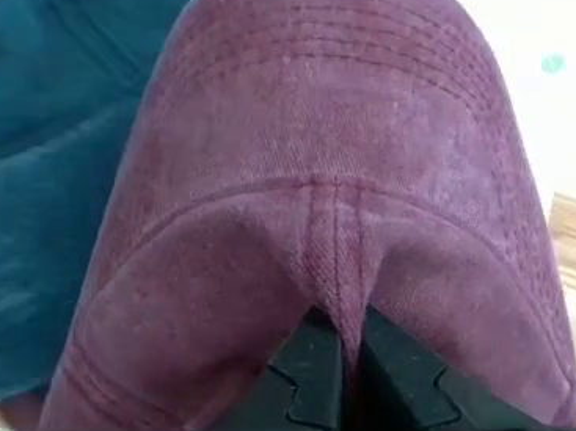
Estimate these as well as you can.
Tell me the distance from the camera to the maroon hat at pixel (328, 187). [metres]
In camera coordinates, the maroon hat at pixel (328, 187) has a depth of 0.101 m.
Estimate the distance from the camera to the point at (366, 212). [metres]
The point at (366, 212) has a depth from the camera of 0.099 m.
Give me the range from the camera to the point at (407, 212). [metres]
Relative to the camera, the point at (407, 212) sits at a depth of 0.102 m.
Along the viewing direction, how far away is the point at (539, 105)? [metres]
The estimated depth of the point at (539, 105) from the camera is 0.360 m.
How far off is the point at (416, 110) from whoever took this picture? [metres]
The point at (416, 110) appears at a camera distance of 0.117 m.
Tell me how far into the scene the point at (422, 278) sits, measured from the camera. [metres]
The point at (422, 278) lies at roughly 0.099 m from the camera.
